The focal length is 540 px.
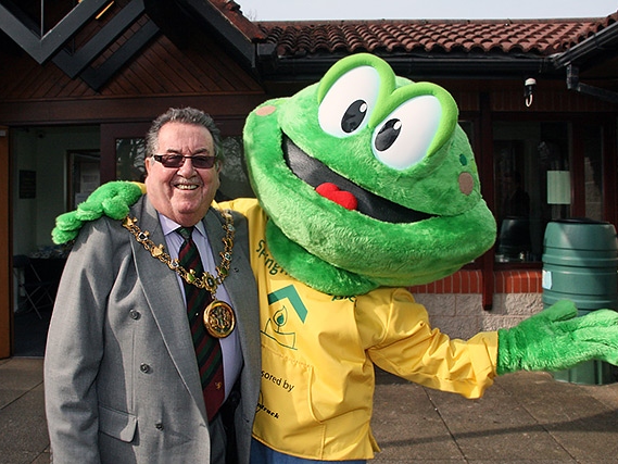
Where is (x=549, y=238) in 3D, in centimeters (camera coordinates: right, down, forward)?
(229, 6, 527)

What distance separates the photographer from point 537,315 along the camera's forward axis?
2077 mm

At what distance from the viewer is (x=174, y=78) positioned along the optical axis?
5.55 meters

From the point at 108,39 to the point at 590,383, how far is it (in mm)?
5586

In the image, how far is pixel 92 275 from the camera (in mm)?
1713

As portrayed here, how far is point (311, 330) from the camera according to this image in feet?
6.21

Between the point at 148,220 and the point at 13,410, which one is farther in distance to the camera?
the point at 13,410

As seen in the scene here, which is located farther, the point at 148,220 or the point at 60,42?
the point at 60,42

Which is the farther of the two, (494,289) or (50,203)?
(50,203)

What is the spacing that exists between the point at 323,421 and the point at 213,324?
0.52 meters

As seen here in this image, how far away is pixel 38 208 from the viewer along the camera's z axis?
8.98m

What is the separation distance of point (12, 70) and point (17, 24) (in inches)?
58.2

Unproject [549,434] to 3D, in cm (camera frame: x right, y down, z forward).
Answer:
(183, 154, 421)

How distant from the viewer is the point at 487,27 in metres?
6.38

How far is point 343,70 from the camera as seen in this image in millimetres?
1935

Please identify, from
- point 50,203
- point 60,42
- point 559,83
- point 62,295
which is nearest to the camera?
point 62,295

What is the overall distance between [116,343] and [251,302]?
0.47 meters

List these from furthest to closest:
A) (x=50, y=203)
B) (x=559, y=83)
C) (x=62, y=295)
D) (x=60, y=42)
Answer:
(x=50, y=203) > (x=559, y=83) > (x=60, y=42) > (x=62, y=295)

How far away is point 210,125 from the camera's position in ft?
6.35

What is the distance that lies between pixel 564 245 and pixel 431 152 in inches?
154

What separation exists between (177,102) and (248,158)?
3.86 meters

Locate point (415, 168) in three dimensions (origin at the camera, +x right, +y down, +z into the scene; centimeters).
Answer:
(35, -21, 179)

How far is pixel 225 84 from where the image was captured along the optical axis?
18.1 feet
